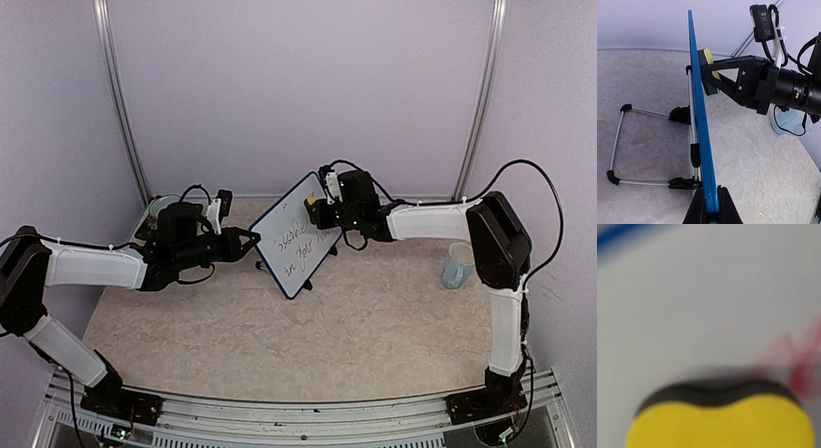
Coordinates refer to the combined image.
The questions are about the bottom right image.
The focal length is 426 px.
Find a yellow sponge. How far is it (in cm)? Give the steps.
Position in the image: (719, 440)
Edge pixels: (628, 432), (813, 432)
Size in the image = 813 - 628 = 185 px
Real size ≈ 3.5 cm
Depth = focal length * real size / size in the image = 426 * 3.5 / 185 = 8.1 cm
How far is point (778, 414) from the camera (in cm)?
7.6
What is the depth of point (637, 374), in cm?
9.2
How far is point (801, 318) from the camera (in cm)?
10.0
